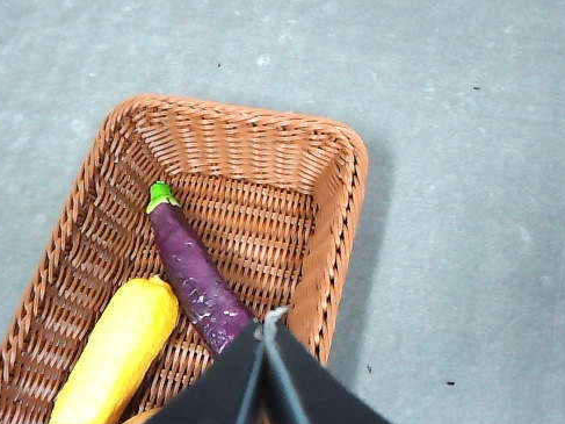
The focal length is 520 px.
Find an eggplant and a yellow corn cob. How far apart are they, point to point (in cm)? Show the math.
Eggplant: pixel (211, 307), depth ≈ 32.7 cm
Yellow corn cob: pixel (135, 327), depth ≈ 31.9 cm
Gap across the image ≈ 4.7 cm
Depth gap = 32.7 - 31.9 = 0.8 cm
Distance = √(gap across the image² + depth gap²) = √(4.7² + 0.8²) = 4.8 cm
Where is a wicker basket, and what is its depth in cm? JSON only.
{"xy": [268, 184], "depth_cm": 40.5}
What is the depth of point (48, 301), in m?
0.332
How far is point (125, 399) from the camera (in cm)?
31.2
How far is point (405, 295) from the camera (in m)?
0.374
